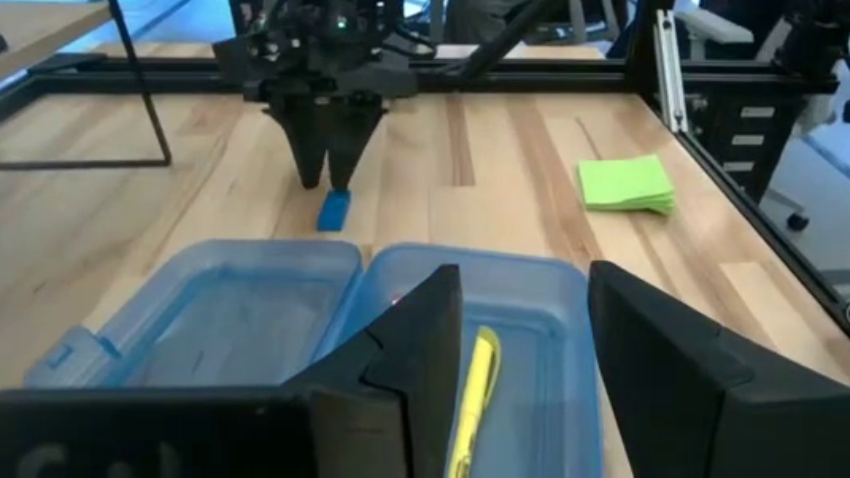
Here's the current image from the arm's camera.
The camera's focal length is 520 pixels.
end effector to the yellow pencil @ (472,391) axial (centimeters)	13.5
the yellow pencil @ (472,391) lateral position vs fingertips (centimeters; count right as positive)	-1.3
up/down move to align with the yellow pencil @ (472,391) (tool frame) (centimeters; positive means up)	-14.3
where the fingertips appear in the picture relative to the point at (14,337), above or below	above
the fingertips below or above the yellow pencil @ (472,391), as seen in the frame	above
